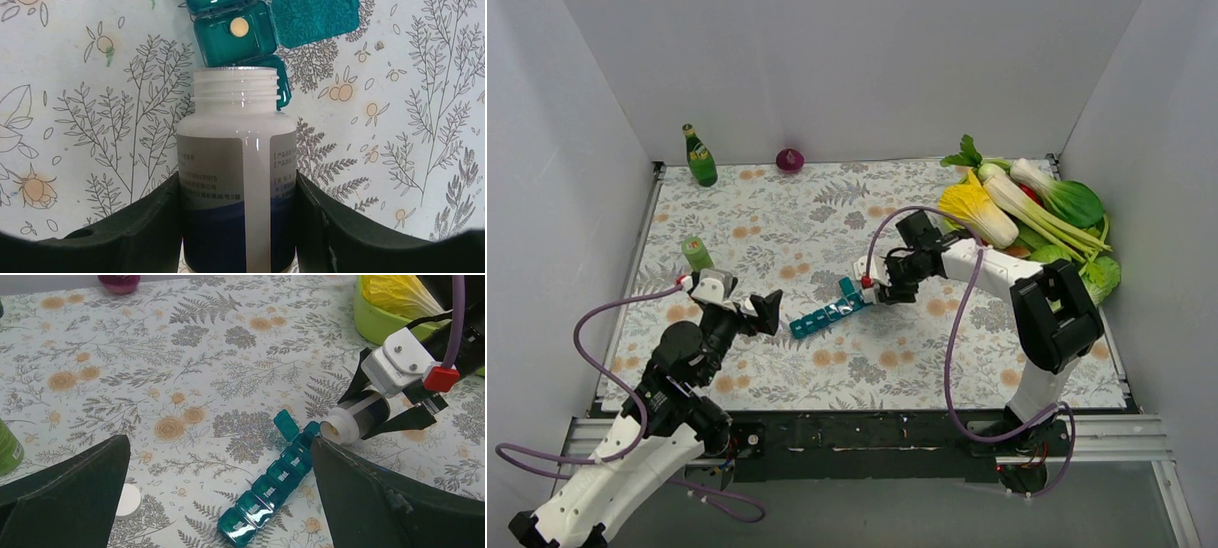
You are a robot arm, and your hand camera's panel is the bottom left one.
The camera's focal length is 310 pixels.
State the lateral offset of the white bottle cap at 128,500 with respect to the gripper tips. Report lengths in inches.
Roughly 4.2 inches left.

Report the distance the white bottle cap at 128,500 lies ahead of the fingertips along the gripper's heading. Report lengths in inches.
2.4 inches or so.

